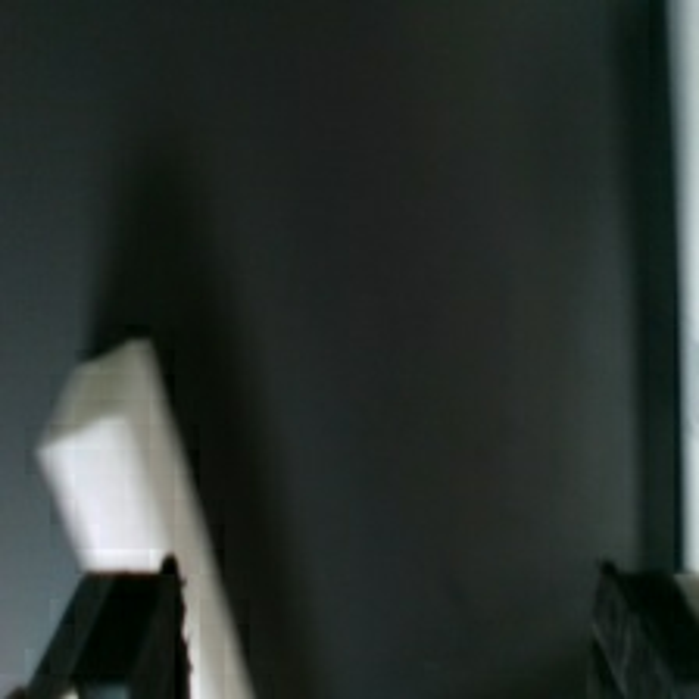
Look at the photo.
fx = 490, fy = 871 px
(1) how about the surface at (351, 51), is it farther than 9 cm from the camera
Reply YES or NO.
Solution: YES
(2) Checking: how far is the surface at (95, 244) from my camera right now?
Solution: That's 16.9 cm.
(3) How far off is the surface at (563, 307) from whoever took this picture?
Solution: Maybe 19.8 cm.
